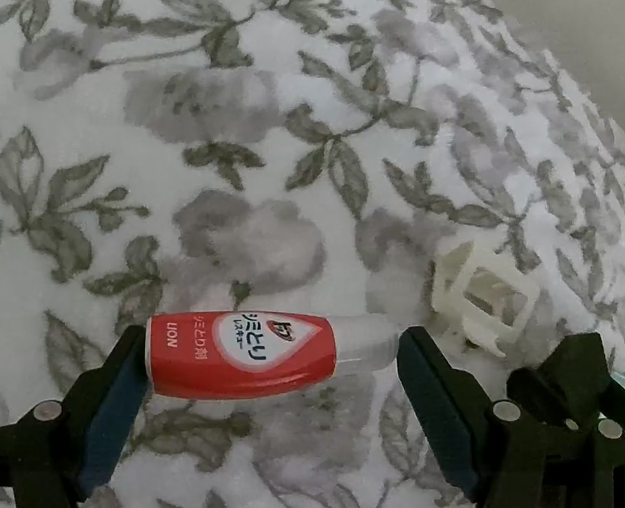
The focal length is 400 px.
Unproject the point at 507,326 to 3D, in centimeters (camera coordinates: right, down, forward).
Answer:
(9.7, 3.7, 17.8)

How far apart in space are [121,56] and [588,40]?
0.442 m

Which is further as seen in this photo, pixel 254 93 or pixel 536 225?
pixel 536 225

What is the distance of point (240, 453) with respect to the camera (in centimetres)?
14.8

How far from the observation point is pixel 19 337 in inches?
5.00

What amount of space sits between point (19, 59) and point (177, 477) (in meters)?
0.221

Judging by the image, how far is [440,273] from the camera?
0.193m

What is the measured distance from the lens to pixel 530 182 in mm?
239

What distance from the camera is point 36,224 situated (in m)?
0.139

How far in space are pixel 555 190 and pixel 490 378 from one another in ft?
0.478

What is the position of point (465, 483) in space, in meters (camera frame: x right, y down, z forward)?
(0.035, 0.051, 0.072)

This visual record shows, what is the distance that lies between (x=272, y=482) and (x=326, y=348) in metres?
0.083

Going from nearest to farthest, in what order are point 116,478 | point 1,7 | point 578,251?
point 116,478
point 1,7
point 578,251

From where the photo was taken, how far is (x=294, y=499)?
5.91 inches

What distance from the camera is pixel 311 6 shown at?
0.217 metres

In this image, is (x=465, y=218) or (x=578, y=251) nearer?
(x=465, y=218)

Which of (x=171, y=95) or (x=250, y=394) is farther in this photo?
(x=171, y=95)

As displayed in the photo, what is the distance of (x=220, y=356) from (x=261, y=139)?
11.6 cm

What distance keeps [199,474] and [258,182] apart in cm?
13.1

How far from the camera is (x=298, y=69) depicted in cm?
20.0

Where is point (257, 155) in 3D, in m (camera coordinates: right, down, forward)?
(-0.025, -0.046, 0.180)

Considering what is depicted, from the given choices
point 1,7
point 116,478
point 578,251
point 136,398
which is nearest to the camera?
point 136,398

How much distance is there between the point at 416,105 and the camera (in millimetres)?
222
